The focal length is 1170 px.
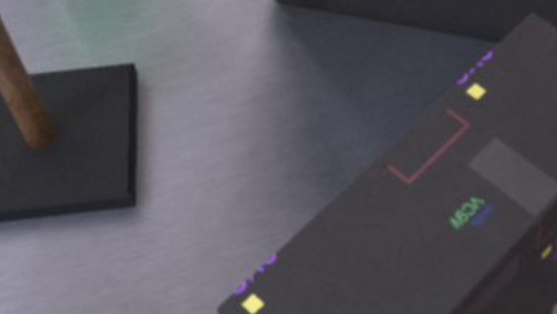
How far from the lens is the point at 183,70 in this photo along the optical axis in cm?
70.6

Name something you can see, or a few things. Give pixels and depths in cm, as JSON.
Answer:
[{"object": "box", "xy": [451, 262], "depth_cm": 38.2}]

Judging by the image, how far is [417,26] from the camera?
0.699 m

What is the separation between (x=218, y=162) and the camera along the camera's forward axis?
0.670m

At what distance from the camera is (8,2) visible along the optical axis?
749 mm

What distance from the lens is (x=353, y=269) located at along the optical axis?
385 mm

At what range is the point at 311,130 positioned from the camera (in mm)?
674
